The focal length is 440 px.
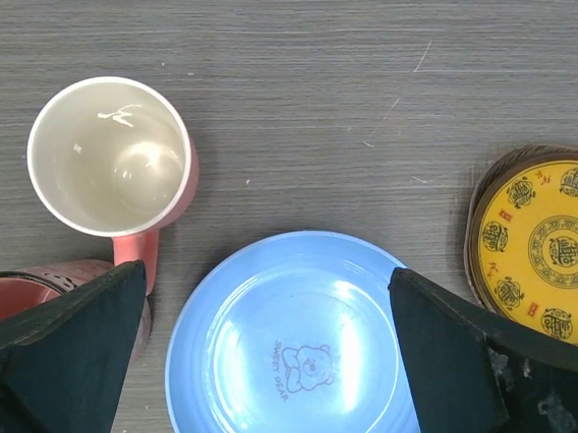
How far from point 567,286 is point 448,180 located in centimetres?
11.7

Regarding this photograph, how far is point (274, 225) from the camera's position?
329 millimetres

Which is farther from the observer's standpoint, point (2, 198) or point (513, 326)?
point (2, 198)

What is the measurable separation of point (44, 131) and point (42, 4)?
161mm

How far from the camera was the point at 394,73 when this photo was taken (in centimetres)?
34.3

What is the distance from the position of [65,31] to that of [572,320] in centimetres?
43.1

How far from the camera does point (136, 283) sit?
141 millimetres

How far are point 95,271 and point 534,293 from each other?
309 millimetres

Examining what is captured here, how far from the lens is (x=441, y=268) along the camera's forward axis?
33.9 centimetres

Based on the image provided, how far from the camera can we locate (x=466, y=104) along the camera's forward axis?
0.35 metres

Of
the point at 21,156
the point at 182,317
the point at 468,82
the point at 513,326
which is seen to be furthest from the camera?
the point at 468,82

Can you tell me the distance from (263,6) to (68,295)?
29.1 cm

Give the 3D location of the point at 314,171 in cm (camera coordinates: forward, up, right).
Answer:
(33.4, 3.4, 1.9)

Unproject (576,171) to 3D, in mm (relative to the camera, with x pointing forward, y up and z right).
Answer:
(340, 34, 218)

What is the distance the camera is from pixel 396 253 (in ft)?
1.10

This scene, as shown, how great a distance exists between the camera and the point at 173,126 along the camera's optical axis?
24.8 centimetres

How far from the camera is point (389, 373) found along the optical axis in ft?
1.07

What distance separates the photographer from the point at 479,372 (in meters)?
0.09

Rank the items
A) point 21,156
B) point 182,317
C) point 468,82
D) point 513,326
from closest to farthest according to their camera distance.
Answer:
point 513,326, point 182,317, point 21,156, point 468,82

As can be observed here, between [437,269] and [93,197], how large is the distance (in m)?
0.25

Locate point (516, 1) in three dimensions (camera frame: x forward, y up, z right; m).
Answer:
(0.354, 0.170, 0.179)

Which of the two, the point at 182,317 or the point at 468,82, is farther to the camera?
the point at 468,82

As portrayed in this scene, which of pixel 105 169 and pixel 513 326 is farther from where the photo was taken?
pixel 105 169
